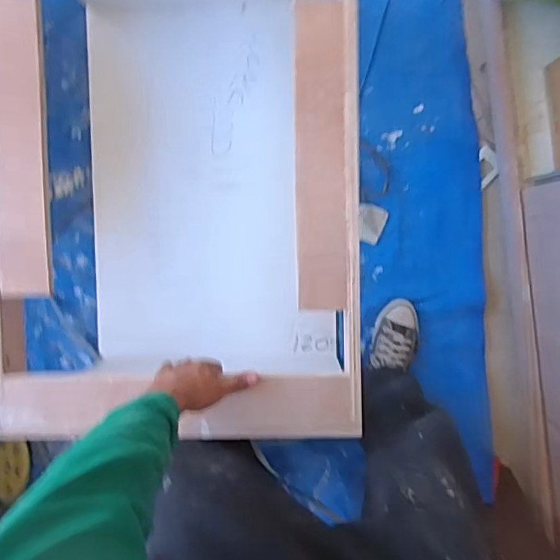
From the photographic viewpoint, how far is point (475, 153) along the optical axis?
121.7cm

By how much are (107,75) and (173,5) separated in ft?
0.731

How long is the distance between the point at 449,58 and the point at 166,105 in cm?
67.5

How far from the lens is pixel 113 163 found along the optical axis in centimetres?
123.9

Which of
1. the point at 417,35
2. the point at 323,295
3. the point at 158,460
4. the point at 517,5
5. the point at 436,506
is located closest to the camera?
the point at 158,460

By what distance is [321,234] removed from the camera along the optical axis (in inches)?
29.80

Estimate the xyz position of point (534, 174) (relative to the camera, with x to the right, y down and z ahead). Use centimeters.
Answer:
(56.7, -23.7, 115.5)

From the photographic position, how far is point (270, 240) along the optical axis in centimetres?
126.5

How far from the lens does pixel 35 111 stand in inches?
29.91

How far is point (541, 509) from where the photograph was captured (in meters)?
1.199

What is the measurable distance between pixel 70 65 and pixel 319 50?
2.396 feet

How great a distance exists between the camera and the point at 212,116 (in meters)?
1.214

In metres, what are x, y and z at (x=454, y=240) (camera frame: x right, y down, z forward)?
(0.420, -0.096, 1.246)

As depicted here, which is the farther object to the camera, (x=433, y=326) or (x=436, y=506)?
(x=433, y=326)

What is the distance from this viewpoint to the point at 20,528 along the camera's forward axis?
1.084 feet

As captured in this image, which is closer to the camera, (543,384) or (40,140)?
(40,140)

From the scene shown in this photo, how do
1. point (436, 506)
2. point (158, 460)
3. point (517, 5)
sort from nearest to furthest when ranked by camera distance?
1. point (158, 460)
2. point (436, 506)
3. point (517, 5)

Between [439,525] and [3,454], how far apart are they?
1.015m

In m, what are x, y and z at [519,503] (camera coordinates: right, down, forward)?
(0.562, 0.523, 1.234)

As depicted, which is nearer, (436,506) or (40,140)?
(436,506)

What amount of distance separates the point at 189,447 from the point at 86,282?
2.123ft

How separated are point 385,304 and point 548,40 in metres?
0.668

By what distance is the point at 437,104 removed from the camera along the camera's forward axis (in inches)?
47.68
